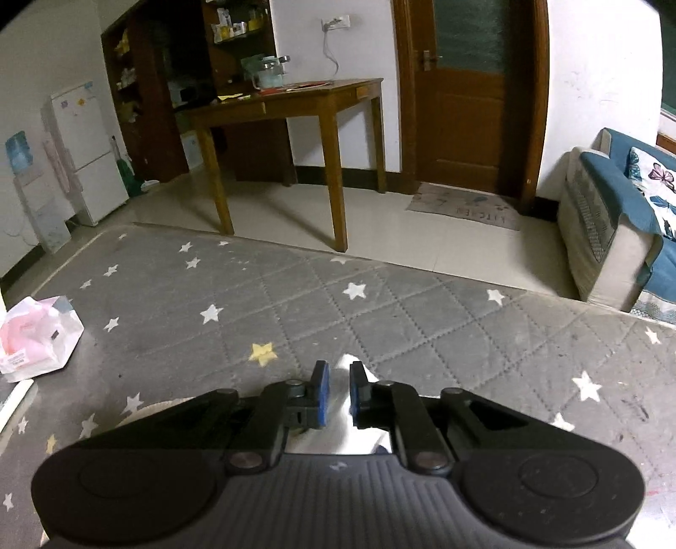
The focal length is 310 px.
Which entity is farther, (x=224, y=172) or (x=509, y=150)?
(x=224, y=172)

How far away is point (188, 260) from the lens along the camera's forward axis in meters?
0.378

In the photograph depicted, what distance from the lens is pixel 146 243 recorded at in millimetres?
436

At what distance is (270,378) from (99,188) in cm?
323.7

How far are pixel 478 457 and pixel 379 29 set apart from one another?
6.538ft

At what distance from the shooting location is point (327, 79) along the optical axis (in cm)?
163.4

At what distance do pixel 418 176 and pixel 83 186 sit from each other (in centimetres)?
295.3

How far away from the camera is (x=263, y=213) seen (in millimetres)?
1958

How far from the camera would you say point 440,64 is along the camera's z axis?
1480 mm

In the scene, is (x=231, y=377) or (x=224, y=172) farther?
(x=224, y=172)

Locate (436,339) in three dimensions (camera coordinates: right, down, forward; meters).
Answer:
(0.080, 0.038, 0.248)

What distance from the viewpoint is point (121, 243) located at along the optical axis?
45.4 centimetres

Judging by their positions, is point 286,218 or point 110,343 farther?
point 286,218

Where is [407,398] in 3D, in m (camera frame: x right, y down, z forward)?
(0.019, 0.030, 0.085)

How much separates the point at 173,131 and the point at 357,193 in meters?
2.242

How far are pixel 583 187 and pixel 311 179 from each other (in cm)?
178.5

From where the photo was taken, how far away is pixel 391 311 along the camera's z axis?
0.909 feet

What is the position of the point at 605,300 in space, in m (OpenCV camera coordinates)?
(1.054, 0.025, 0.909)

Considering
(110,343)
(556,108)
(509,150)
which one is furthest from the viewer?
(509,150)

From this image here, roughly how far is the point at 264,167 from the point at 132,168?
186.2 cm

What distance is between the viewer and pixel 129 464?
0.045 m

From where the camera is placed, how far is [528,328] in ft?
0.797

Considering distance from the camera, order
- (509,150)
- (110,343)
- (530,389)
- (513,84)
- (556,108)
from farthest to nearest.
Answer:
1. (509,150)
2. (513,84)
3. (556,108)
4. (110,343)
5. (530,389)
